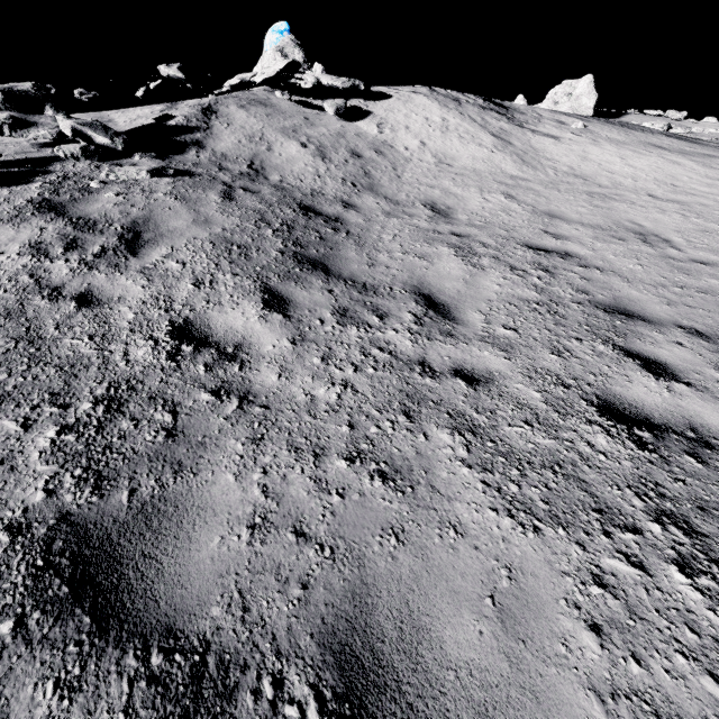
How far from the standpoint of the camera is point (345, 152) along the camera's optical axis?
9828 millimetres

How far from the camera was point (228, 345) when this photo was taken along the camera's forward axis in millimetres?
3572

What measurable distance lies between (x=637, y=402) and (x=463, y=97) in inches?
746

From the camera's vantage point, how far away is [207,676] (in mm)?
1588

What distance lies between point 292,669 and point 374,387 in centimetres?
208

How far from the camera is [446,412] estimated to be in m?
3.09

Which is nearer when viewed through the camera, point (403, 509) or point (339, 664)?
point (339, 664)

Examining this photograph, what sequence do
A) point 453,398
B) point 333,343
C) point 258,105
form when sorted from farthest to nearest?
1. point 258,105
2. point 333,343
3. point 453,398

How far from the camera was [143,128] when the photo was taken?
9148 mm

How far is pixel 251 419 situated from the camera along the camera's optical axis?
9.46 ft

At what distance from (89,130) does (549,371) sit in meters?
9.40

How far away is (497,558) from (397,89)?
20276mm

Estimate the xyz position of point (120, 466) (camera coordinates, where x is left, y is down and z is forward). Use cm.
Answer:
(160, 72, 241)

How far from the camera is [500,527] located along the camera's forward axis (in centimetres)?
225

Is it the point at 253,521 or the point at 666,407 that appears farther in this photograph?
the point at 666,407

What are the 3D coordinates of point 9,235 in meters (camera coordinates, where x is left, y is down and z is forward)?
(4.71, -1.67, 4.84)

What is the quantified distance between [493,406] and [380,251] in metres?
3.61

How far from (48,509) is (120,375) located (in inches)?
51.0

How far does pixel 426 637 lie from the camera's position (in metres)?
1.75

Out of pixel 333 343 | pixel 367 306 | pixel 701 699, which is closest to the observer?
pixel 701 699

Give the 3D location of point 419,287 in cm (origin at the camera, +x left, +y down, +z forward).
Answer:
(-83, -100, 495)

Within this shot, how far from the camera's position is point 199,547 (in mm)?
2037

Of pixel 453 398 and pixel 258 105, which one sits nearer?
pixel 453 398
